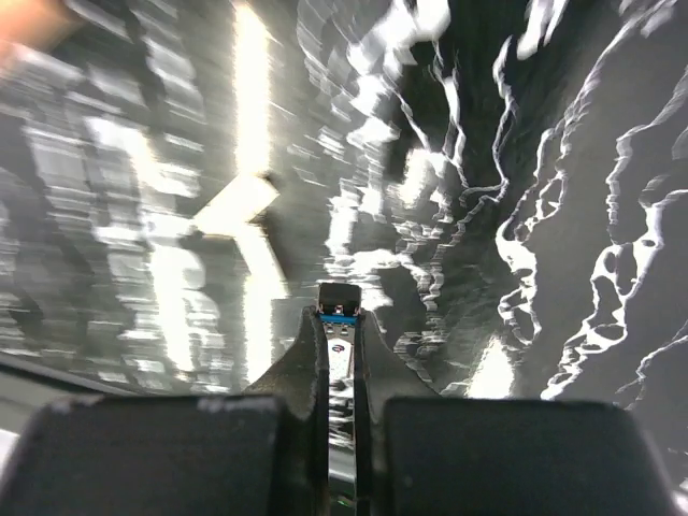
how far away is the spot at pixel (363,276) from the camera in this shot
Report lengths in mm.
266 mm.

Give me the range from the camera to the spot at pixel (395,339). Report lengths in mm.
290 mm.

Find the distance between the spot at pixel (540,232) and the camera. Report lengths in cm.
22.4 cm.

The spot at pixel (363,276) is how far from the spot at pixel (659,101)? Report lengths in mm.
171 mm.

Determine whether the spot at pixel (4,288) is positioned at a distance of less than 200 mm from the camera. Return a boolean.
False

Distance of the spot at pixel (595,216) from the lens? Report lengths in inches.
8.4 in.

